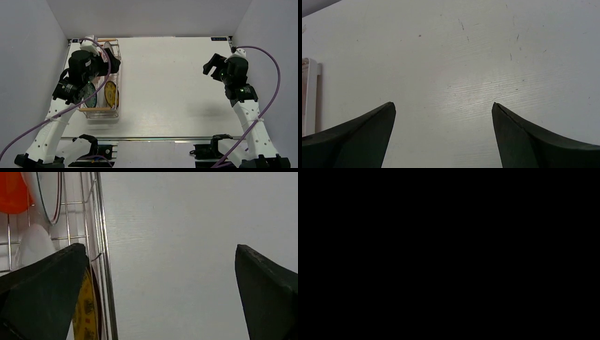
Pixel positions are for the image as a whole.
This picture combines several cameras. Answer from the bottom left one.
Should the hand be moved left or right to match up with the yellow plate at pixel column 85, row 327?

left

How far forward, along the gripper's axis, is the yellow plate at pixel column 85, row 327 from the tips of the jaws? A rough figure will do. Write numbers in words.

three centimetres

